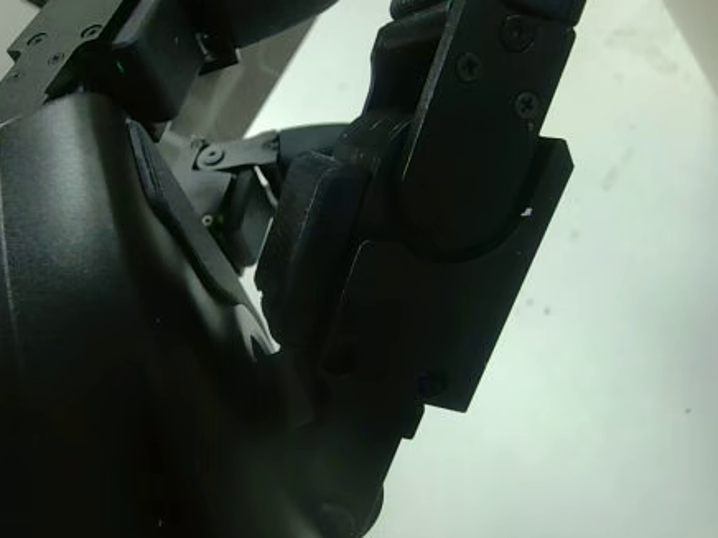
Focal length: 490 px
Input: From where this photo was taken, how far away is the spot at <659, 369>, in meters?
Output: Looking through the camera, the spot at <659, 369> is about 0.217 meters away.
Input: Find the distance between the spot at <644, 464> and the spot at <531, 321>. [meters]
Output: The distance separating the spot at <644, 464> and the spot at <531, 321> is roughly 0.072 meters.
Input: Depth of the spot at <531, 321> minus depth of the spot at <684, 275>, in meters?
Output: The front-to-back separation from the spot at <684, 275> back to the spot at <531, 321> is 0.037 meters.
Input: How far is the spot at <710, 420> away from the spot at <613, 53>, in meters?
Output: Going straight from the spot at <710, 420> to the spot at <613, 53> covers 0.182 meters.
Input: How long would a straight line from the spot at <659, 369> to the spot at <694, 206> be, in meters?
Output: The Euclidean distance from the spot at <659, 369> to the spot at <694, 206> measures 0.070 meters.
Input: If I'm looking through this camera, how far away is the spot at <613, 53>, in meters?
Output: Looking through the camera, the spot at <613, 53> is about 0.271 meters away.
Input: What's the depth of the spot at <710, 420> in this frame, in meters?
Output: In this image, the depth of the spot at <710, 420> is roughly 0.201 meters.
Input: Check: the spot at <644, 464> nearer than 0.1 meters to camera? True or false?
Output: false
